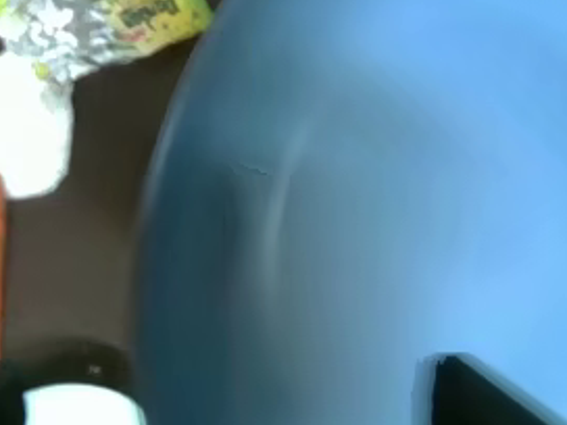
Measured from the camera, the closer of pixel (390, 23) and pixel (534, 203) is pixel (390, 23).
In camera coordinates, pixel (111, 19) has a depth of 43.2 cm.
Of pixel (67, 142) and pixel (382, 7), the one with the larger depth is pixel (67, 142).
